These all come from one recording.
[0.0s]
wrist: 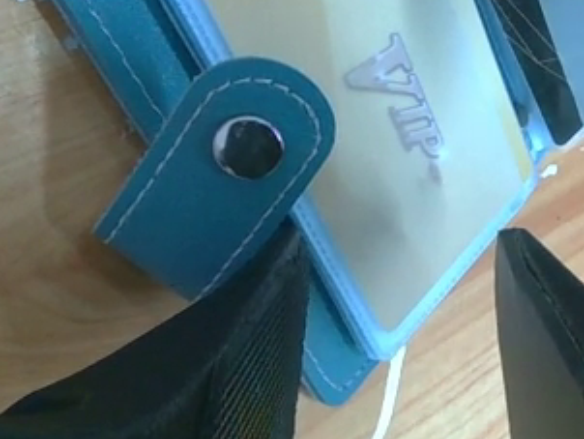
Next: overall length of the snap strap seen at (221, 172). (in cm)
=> 3.9 cm
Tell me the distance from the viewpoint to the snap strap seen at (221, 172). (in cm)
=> 12.8 cm
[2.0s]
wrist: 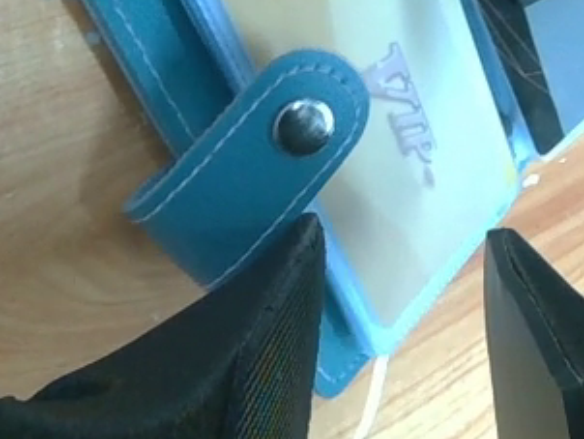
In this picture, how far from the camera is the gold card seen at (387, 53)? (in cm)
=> 16.5 cm
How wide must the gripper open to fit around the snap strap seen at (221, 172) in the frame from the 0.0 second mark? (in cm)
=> 2.4 cm
